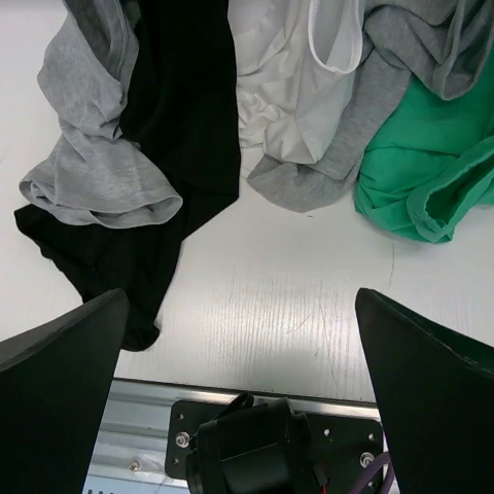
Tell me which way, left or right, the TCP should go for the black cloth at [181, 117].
Left, I think.
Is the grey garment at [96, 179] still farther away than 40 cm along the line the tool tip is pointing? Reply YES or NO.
NO
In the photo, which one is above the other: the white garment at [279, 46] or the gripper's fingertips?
In the photo, the white garment at [279, 46] is above the gripper's fingertips.
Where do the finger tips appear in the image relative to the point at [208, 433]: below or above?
The finger tips appear above the point at [208, 433] in the image.
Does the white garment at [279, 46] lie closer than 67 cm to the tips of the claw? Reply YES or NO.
YES
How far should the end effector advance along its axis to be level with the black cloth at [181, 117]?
Around 29.2 cm to go.
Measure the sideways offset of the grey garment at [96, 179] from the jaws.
From here, 15.5 cm to the left.
